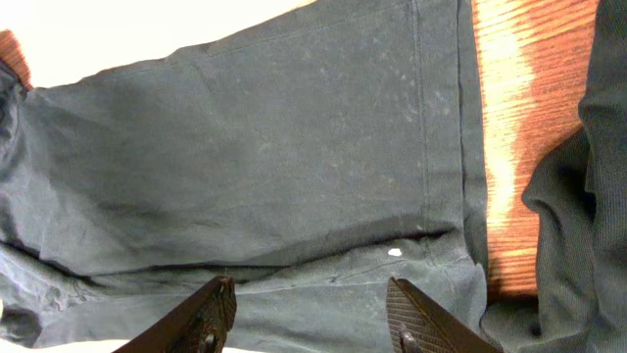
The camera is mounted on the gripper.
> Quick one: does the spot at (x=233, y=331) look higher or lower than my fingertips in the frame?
lower
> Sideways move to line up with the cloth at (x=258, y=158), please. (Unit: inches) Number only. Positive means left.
1.6
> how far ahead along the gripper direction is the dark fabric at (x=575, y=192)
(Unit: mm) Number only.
77
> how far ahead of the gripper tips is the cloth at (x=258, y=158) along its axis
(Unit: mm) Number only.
150
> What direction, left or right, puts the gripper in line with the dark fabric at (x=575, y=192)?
right
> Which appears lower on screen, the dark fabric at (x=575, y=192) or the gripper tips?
the gripper tips
